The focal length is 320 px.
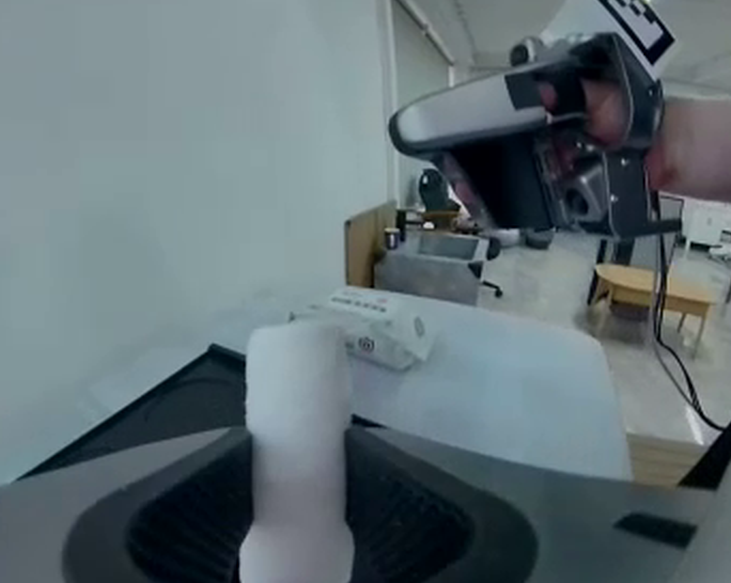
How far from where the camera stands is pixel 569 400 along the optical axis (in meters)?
0.349

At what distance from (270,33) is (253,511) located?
3.428 ft

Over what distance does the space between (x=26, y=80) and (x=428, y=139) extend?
58.0 cm

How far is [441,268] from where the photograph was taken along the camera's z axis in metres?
1.513

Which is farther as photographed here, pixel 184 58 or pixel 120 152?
pixel 184 58

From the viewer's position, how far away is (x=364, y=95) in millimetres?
1344

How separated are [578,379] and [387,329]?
0.248 metres

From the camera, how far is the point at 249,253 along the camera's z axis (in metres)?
0.813

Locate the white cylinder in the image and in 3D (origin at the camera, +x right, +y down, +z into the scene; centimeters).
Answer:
[296,460], at (-2.0, 5.5, 9.6)

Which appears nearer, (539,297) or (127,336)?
(127,336)

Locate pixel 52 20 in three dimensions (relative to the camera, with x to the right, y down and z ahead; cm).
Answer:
(-46.4, -43.7, 25.3)

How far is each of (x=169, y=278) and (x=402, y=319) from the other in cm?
48.8

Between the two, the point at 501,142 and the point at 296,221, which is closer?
the point at 501,142

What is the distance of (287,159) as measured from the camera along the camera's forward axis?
35.62 inches

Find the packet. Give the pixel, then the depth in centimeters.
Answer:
(375, 327), 40.4 centimeters

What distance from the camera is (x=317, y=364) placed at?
3.97 inches

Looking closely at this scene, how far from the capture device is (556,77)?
15.2cm

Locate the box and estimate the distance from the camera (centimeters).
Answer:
(161, 396), 24.5 centimeters

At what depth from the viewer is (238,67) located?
2.138 feet

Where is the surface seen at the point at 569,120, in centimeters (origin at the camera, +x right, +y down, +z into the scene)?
(12.2, -9.5, 16.6)
